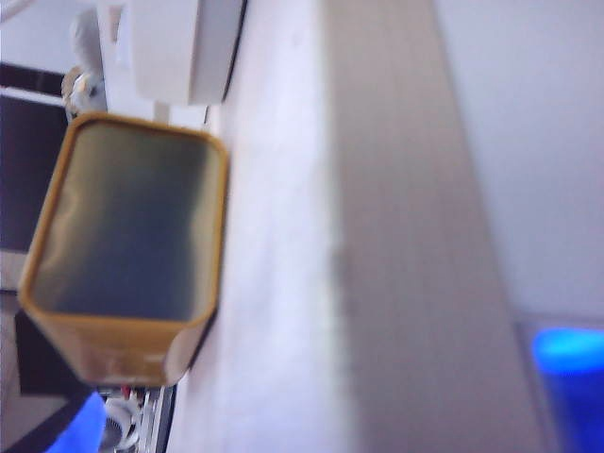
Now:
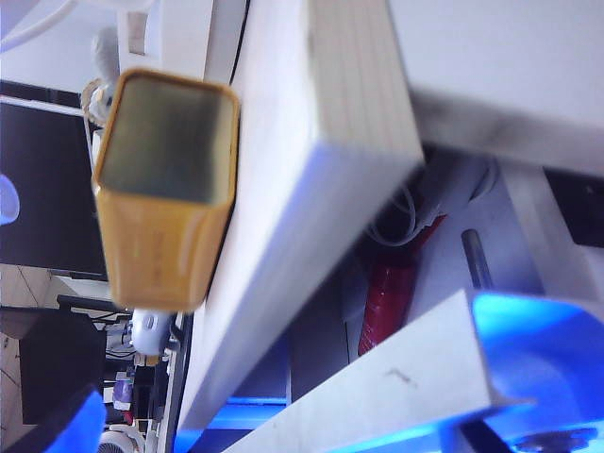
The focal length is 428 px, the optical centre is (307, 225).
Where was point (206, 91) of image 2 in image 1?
[184, 139]
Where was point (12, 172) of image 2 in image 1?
out of view
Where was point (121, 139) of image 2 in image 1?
[63, 222]
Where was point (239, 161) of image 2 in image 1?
[226, 247]
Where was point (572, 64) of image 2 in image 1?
out of view
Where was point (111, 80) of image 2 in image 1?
[94, 69]
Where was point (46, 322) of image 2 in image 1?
hidden
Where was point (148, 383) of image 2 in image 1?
hidden
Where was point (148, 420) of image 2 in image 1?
[146, 398]
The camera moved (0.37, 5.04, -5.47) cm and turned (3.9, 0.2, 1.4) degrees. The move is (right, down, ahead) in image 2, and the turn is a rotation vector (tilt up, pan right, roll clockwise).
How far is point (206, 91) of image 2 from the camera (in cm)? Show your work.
In image 1: (184, 139)
Lens distortion: small
With the camera's turn undone = (184, 139) rotated by (-3.9, -0.2, -1.4) degrees = (182, 172)
Shift in y = 172 - 91 = 81 px
Pixels from centre = 172 - 225 = -53 px
Depth = (focal length * move down - pixels from centre * move ahead) / shift = (428 * 5.04 - (-53) * (-5.47)) / 81 = (2157.12 - 289.91) / 81 = 1867.21 / 81 = 23.1 cm
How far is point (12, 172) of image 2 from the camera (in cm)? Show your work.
In image 1: out of view, so can't triangulate
Depth by eye ~ 72.3 cm
